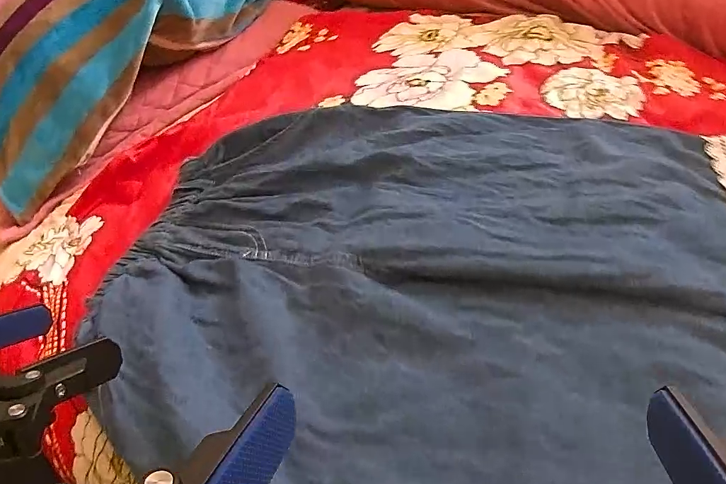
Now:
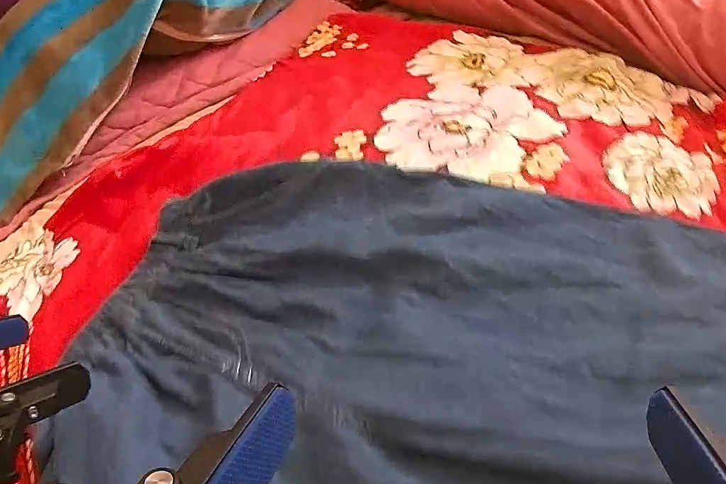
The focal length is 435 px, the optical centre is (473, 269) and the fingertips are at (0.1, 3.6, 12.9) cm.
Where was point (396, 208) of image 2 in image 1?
[373, 133]
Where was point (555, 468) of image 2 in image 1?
[509, 268]
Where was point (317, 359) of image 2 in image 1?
[320, 235]
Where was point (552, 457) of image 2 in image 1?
[507, 261]
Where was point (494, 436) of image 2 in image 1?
[461, 253]
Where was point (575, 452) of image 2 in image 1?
[525, 259]
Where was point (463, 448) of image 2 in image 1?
[437, 260]
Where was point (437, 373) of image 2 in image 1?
[413, 222]
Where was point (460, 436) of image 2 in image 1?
[433, 254]
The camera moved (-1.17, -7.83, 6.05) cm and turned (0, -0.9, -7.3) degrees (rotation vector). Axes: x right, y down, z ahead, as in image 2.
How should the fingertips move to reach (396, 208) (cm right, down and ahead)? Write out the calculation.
Match in image 1: (373, 133)
Lens distortion: too large to triangulate
Estimated depth ~ 26.8 cm
Right of the camera = (x - centre x) * depth / focal length = (396 - 473) * 26.8 / 435 = -4.7 cm
Down from the camera = (y - centre y) * depth / focal length = (208 - 269) * 26.8 / 435 = -3.8 cm
Offset = (right, down, depth) - fingertips = (-4.7, -3.8, 26.8) - (0.1, 3.6, 12.9) = (-4.8, -7.4, 13.9) cm
Between the fingers? no
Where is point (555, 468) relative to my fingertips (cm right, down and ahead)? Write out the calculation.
Match in image 1: (509, 268)
Lens distortion: too large to triangulate
Estimated depth ~ 16.4 cm
Right of the camera ~ 3.4 cm
Down from the camera ~ 8.2 cm
Offset = (right, down, depth) - fingertips = (3.4, 8.2, 16.4) - (0.1, 3.6, 12.9) = (3.3, 4.6, 3.5) cm
Between the fingers? no
